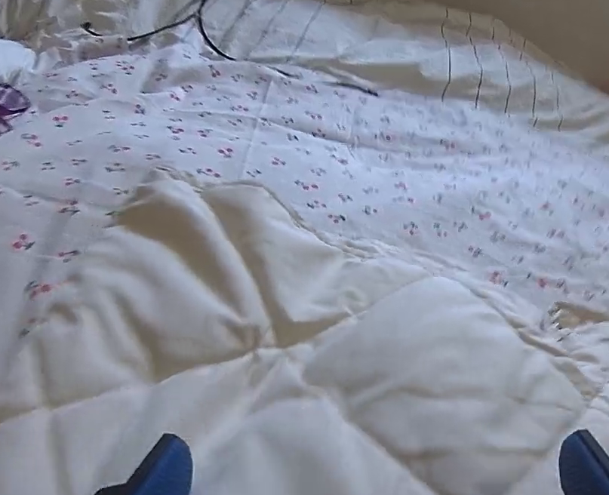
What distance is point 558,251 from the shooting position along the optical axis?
38.0cm

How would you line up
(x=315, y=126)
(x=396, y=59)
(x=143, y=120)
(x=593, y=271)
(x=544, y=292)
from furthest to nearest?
(x=396, y=59) → (x=315, y=126) → (x=143, y=120) → (x=593, y=271) → (x=544, y=292)

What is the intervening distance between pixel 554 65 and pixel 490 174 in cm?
67.3

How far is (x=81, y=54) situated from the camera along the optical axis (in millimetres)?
511

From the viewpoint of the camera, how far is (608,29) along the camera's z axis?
3.079ft

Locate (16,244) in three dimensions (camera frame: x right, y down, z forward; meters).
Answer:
(-0.185, -0.008, 0.258)

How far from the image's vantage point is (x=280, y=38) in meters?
0.65

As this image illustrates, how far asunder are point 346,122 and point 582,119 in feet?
1.62

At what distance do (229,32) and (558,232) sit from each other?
1.740 feet

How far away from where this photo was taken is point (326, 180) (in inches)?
15.56

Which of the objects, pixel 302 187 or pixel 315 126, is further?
pixel 315 126

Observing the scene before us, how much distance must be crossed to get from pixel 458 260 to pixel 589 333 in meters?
0.12

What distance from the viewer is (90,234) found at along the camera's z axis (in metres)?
0.28

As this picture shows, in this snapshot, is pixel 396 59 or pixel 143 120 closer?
pixel 143 120

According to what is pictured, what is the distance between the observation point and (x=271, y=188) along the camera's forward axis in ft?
1.18

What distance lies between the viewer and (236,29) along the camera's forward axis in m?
0.65

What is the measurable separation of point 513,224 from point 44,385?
1.276 ft

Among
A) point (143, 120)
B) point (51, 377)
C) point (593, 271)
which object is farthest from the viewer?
point (143, 120)

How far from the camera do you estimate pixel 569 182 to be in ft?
1.65

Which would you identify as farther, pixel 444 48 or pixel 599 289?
pixel 444 48

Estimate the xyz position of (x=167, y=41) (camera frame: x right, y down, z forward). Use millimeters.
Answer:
(-199, -293, 594)

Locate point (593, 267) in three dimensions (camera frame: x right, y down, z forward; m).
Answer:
(0.270, 0.012, 0.378)

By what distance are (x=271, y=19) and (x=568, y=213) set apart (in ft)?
1.71
